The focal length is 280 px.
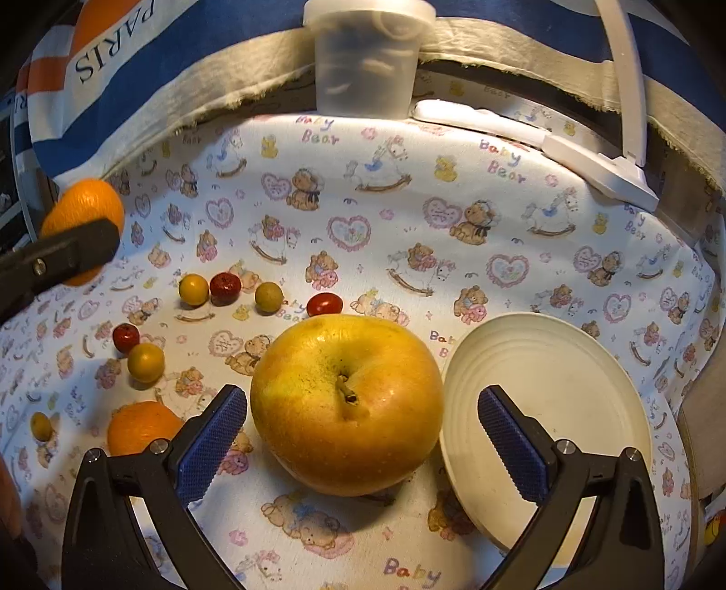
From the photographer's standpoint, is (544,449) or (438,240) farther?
(438,240)

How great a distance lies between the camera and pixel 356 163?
0.18 m

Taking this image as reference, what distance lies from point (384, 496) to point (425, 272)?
16.8 cm

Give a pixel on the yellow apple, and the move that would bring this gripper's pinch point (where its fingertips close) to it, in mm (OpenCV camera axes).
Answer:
(347, 409), offset (-6, -3, -42)

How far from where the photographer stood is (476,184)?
6.57 inches

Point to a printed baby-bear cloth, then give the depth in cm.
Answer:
(386, 218), 20.3 cm

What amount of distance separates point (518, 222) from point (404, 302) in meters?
0.11

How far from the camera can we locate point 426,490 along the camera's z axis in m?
0.13

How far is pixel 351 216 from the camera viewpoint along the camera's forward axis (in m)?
0.21

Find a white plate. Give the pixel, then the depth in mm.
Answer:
[558, 409], 158 mm

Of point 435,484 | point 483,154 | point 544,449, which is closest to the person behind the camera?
point 544,449

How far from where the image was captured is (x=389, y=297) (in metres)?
0.23

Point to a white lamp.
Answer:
[604,173]

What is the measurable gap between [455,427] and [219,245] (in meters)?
0.26

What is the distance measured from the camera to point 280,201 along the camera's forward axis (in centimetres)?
21.4

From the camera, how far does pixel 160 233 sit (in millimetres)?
259

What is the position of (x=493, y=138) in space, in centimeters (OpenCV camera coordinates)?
(9.3, -12.1, 15.7)

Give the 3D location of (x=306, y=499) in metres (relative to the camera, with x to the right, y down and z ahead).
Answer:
(-0.030, 0.102, 0.119)

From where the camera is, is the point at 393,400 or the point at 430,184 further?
the point at 430,184

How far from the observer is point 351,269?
0.24 meters

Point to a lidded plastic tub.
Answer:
(365, 59)

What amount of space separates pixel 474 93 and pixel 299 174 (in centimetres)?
20.1
